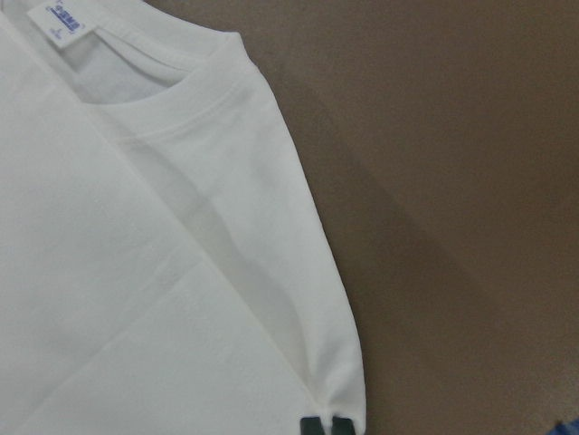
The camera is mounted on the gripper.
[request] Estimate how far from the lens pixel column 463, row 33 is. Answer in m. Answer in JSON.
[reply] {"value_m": 0.22}
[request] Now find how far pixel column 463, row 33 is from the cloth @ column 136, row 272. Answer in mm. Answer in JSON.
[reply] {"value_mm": 215}
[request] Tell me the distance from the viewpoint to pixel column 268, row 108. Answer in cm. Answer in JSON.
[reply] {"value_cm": 22}
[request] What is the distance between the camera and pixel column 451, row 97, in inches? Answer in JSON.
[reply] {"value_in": 9}
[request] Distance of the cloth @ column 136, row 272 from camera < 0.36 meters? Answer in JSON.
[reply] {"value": true}
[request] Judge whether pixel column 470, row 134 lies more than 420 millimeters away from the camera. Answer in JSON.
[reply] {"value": false}
